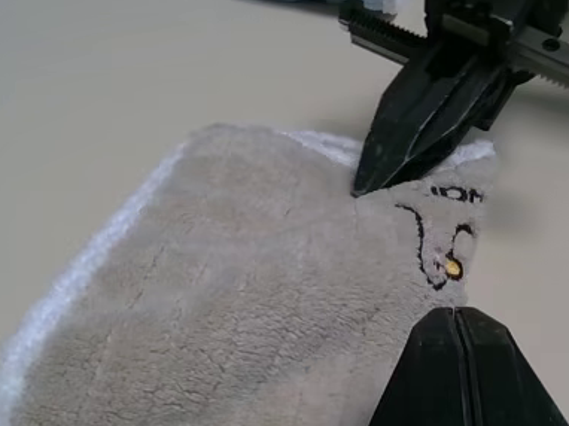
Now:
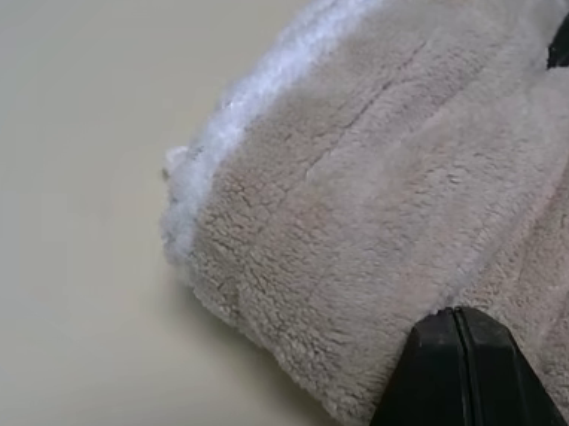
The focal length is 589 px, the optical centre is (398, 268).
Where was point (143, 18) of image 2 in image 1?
out of view
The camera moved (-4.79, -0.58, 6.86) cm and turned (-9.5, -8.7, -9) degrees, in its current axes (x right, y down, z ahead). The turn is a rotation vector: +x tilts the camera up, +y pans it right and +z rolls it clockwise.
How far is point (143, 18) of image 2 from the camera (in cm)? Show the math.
In image 1: out of view, so can't triangulate
Depth by eye ~ 19.9 cm
